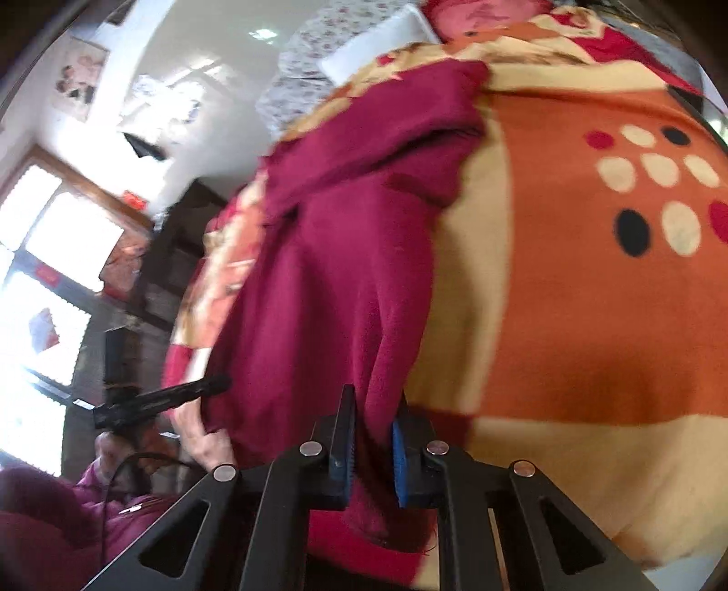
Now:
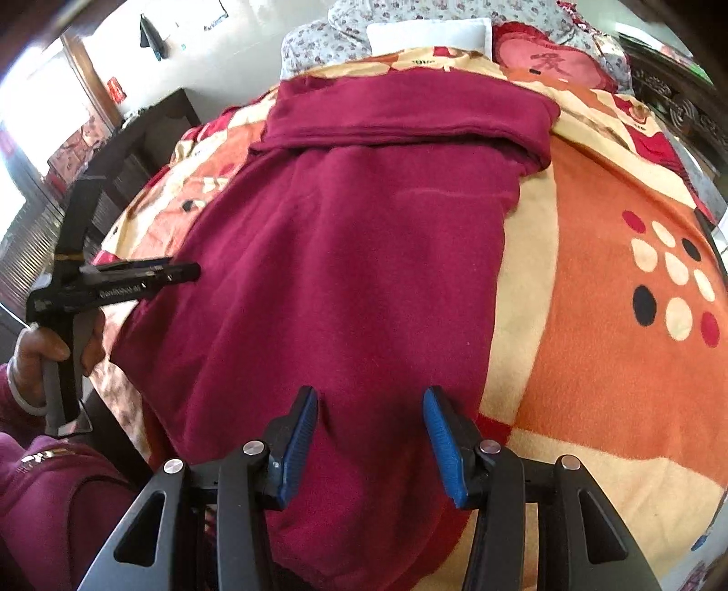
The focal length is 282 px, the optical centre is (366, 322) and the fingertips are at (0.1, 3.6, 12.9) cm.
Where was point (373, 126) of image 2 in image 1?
[332, 171]
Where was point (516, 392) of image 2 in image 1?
[478, 382]
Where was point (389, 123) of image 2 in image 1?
[341, 164]
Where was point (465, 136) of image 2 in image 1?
[403, 147]
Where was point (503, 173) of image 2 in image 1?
[438, 168]
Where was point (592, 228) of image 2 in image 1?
[551, 174]
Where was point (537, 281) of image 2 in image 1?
[493, 264]
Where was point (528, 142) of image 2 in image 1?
[451, 122]
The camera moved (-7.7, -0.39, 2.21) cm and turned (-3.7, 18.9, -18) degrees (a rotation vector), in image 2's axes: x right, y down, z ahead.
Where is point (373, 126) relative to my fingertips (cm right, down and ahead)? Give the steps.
Match in image 1: (332, 171)
Lens distortion: large, but it mostly cancels out here
With the camera's turn undone = (332, 171) rotated by (3.7, -18.9, 18) degrees = (288, 116)
Disparity in x = 288 - 373 = -85 px
Pixels from centre = 288 - 366 = -78 px
Depth = (focal length * move right - pixels from centre * move ahead) / disparity = (282 * (-7.7) - (-78) * 2.21) / (-85) = (-2171.4 - (-172.38)) / (-85) = -1999.02 / (-85) = 23.5 cm
Right of the camera ~ 0.8 cm
Down from the camera ~ -19.9 cm
Offset = (right, down, depth) - fingertips = (0.8, -19.9, 23.5) - (0.1, 3.6, 12.9) = (0.7, -23.5, 10.6) cm
Between the fingers? no
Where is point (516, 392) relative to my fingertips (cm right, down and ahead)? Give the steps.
Match in image 1: (478, 382)
Lens distortion: too large to triangulate
Depth ~ 13.0 cm
Right of the camera ~ 7.9 cm
Down from the camera ~ 3.7 cm
Offset = (right, down, depth) - fingertips = (7.9, 3.7, 13.0) - (0.1, 3.6, 12.9) = (7.8, 0.1, 0.1) cm
Between the fingers? no
